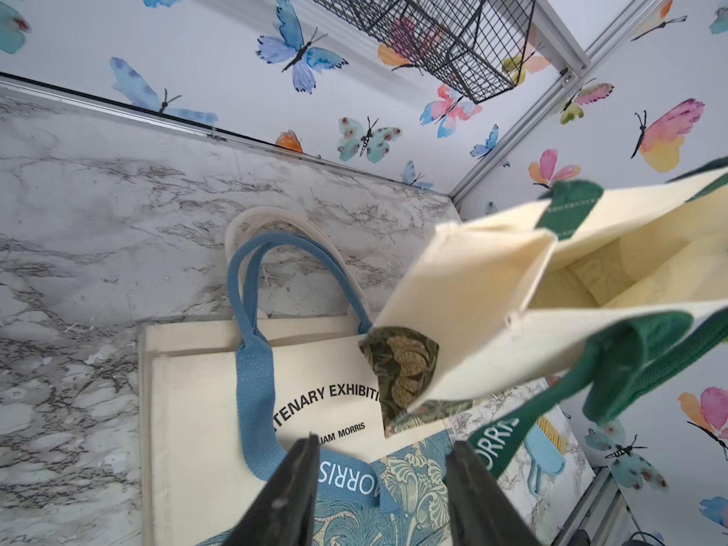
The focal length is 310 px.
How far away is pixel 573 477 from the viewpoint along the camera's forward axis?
1.842ft

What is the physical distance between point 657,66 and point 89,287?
95.2cm

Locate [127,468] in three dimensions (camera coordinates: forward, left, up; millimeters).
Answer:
(267, 200, -155)

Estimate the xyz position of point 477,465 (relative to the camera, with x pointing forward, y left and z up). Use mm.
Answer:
(78, -30, -47)

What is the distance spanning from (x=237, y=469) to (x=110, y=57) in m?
0.493

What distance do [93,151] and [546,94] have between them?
84.8 centimetres

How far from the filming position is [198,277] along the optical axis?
37.9 cm

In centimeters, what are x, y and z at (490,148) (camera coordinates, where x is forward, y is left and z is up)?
(79.6, -33.7, 30.7)

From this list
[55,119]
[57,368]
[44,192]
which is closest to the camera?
[57,368]

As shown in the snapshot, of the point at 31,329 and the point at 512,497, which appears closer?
the point at 31,329

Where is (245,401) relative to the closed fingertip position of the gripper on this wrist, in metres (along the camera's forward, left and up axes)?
(0.222, 0.124, -0.071)

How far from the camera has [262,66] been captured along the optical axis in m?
0.476

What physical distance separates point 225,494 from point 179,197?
336 millimetres

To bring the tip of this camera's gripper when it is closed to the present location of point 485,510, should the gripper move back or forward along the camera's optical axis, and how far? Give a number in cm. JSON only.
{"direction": "back", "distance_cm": 3.1}

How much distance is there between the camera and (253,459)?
0.290 meters

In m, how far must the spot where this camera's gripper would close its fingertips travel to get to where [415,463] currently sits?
0.349

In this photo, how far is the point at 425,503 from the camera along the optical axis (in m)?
0.364

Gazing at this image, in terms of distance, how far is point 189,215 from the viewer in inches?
16.33

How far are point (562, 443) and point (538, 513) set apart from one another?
17.1 centimetres

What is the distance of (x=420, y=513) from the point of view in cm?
35.6

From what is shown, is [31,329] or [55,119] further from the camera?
[55,119]

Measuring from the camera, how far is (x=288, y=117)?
21.85 inches

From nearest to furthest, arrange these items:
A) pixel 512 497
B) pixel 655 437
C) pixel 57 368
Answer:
pixel 57 368
pixel 512 497
pixel 655 437

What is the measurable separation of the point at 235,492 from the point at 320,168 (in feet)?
1.655

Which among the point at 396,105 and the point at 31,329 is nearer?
the point at 31,329

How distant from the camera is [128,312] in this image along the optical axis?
1.063ft

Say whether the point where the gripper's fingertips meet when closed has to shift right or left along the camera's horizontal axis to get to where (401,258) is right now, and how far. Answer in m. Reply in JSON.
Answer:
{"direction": "right", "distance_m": 0.073}
